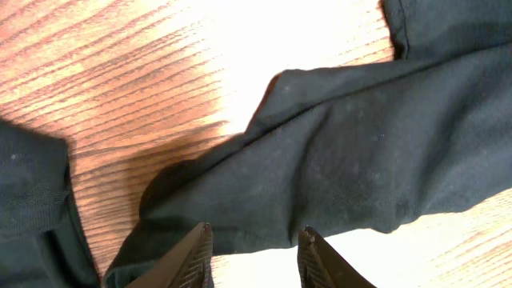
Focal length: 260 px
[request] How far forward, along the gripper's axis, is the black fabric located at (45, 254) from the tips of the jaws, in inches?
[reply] Approximately 1.8 in.
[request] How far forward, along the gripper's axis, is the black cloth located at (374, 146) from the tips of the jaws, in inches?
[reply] Approximately 3.2 in.
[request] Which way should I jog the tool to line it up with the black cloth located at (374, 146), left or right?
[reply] Right.
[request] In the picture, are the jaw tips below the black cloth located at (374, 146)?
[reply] Yes.
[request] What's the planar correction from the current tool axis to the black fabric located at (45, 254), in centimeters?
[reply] Left by 13.5 cm; down by 6.4 cm.
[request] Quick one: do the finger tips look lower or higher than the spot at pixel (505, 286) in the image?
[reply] Higher.
